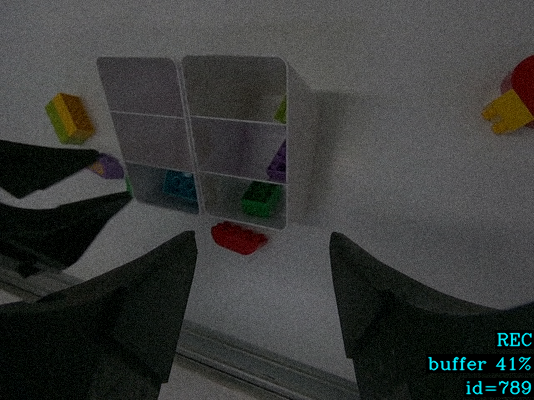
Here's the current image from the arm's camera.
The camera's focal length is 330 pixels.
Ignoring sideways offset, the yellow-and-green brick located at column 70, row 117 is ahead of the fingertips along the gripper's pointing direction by 30.0 cm.
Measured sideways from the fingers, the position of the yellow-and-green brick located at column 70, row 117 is 28.6 cm left.
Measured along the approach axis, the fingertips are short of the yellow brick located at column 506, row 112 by 15.5 cm.
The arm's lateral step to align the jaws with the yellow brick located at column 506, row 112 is 20.4 cm right.
